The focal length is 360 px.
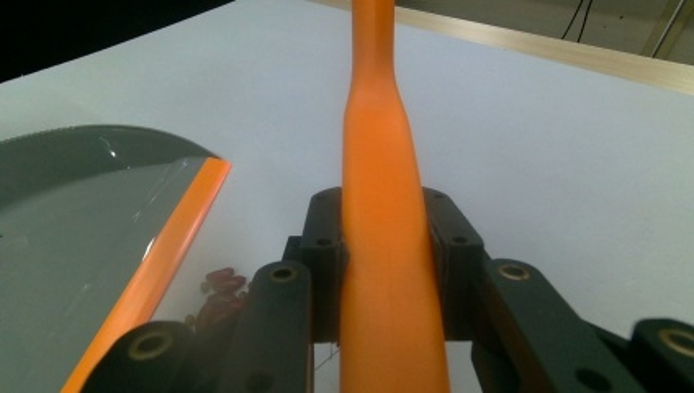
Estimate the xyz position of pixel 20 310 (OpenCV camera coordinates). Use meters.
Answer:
(-0.169, 0.060, 0.184)

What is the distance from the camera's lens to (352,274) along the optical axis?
8.4 cm

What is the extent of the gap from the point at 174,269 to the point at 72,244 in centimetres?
7.9

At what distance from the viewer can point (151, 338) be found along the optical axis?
61mm

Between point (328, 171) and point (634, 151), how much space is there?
0.650ft

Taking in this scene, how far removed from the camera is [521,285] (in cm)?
6.7

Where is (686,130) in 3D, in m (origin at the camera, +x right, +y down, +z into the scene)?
(0.228, -0.044, 0.237)

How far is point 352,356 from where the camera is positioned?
0.243 feet

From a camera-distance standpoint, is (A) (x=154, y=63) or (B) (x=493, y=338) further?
(A) (x=154, y=63)

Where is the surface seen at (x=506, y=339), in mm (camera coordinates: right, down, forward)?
(27, 24, 60)

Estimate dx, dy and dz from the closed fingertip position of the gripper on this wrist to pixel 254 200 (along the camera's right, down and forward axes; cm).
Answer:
(-6.7, -0.3, 11.3)

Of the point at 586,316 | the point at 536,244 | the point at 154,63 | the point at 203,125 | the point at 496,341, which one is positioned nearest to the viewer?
the point at 496,341

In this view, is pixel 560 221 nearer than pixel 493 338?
No

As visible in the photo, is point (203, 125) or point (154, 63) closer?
point (203, 125)

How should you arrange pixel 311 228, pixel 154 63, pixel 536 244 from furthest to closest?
pixel 154 63 > pixel 536 244 > pixel 311 228

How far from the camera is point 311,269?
80 millimetres

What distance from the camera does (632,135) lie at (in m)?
0.239

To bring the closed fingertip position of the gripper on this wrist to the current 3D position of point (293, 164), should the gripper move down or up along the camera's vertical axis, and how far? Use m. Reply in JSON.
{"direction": "up", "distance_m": 0.028}

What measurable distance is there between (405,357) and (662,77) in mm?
393

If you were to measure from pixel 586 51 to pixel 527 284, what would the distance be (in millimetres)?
407

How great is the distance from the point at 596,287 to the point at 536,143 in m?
0.110

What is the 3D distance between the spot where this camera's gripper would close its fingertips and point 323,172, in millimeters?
130

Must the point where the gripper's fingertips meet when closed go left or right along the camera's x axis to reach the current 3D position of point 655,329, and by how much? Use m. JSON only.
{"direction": "right", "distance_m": 0.042}

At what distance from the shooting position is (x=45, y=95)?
0.356 metres

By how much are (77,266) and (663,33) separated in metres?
1.487

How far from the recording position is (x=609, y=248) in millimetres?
179

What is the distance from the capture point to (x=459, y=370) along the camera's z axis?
0.438 feet
